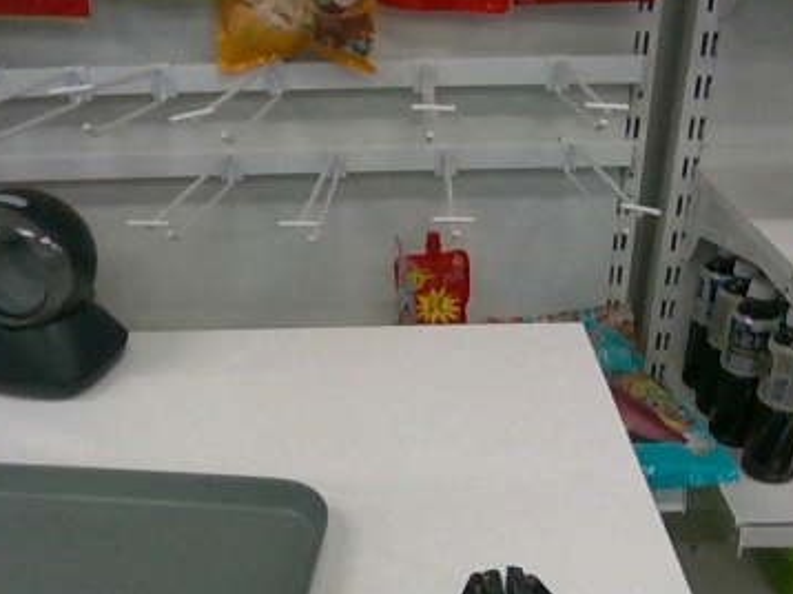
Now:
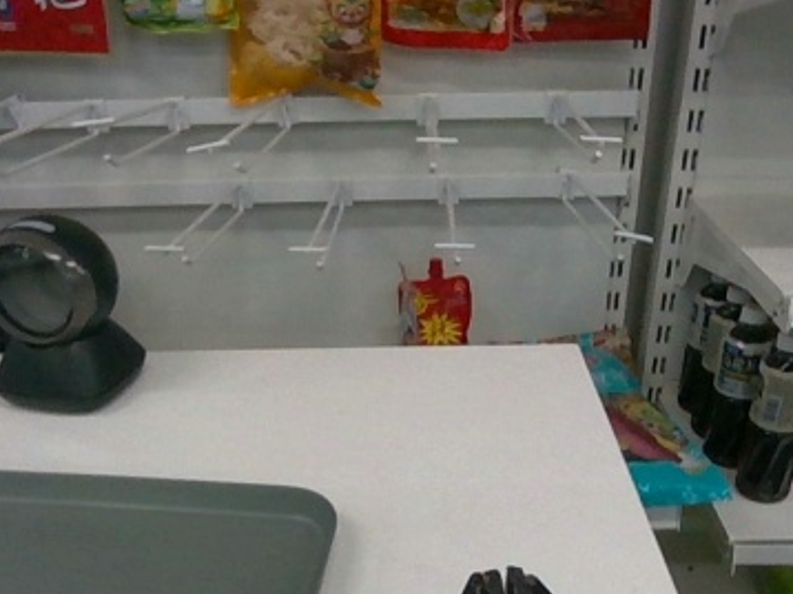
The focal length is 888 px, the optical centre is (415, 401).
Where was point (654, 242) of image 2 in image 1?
[660, 214]
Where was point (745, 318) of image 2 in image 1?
[753, 293]
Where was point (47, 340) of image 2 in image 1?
[22, 321]
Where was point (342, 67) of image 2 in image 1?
[334, 31]
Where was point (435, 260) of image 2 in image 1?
[432, 234]
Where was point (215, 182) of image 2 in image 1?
[203, 153]
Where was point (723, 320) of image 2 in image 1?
[730, 295]
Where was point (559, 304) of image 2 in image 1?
[560, 279]
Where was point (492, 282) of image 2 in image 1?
[492, 256]
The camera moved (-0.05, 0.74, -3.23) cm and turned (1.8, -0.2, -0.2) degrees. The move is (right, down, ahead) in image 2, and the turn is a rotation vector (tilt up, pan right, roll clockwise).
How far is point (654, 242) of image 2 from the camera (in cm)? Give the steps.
Match in image 1: (660, 214)
Lens distortion: small
Without the rotation = (660, 214) rotated by (-1.8, 0.2, 0.2) degrees = (662, 244)
Disparity in x = 662 - 654 = 8 px, too small to triangulate
Depth by eye ≈ 116.2 cm
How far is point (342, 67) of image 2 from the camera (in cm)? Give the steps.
Match in image 1: (334, 31)
Lens distortion: small
Without the rotation = (334, 31) rotated by (-1.8, 0.2, 0.2) degrees = (339, 63)
Disparity in y = 63 - 67 = -4 px, too small to triangulate
Depth by eye ≈ 98.6 cm
